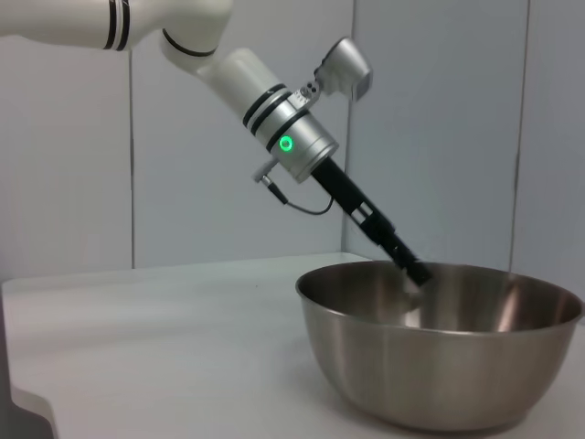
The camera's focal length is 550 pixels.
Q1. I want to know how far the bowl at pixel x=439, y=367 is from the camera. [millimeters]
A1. around 360 millimeters

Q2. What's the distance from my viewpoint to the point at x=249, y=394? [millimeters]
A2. around 451 millimeters

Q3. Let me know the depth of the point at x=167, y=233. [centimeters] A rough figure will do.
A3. around 90 centimeters

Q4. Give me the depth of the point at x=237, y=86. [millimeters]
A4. around 528 millimeters

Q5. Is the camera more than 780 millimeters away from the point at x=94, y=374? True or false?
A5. false

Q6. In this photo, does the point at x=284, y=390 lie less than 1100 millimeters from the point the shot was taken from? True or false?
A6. true

